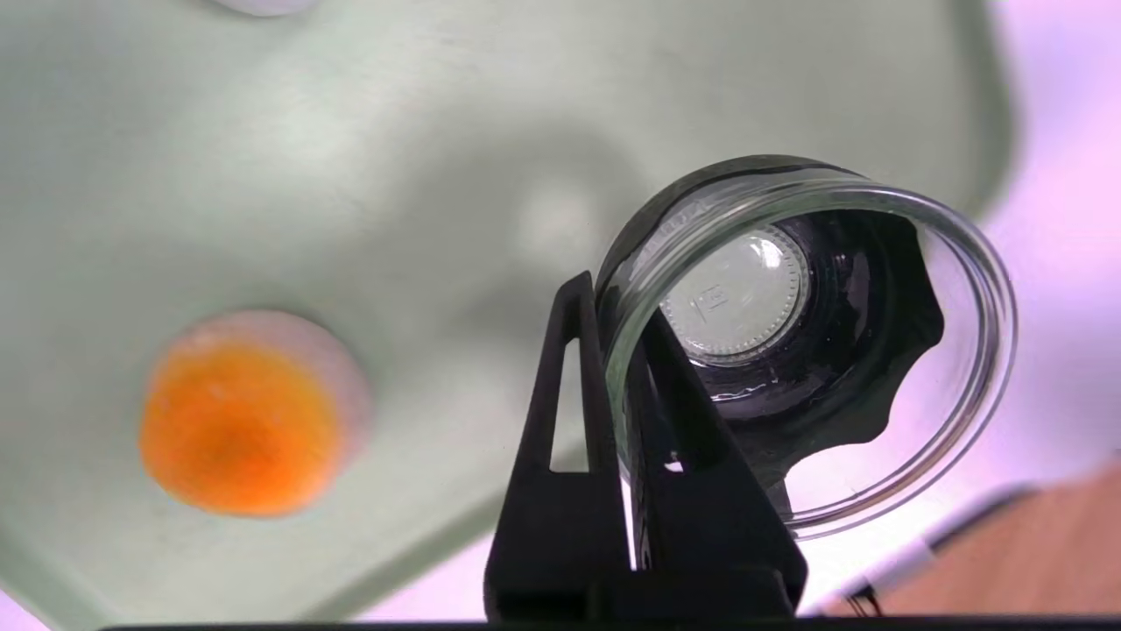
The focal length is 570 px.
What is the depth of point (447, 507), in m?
0.212
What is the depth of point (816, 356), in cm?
13.6
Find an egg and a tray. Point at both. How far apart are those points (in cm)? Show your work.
Egg: at (258, 406), depth ≈ 15.8 cm
Tray: at (360, 165), depth ≈ 17.6 cm
Offset across the image ≈ 7.6 cm
Depth offset = 17.6 − 15.8 = 1.8 cm
Straight-line distance = √(offset across the image² + depth offset²) = √(7.6² + 1.8²) = 7.8 cm
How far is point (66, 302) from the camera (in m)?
0.170
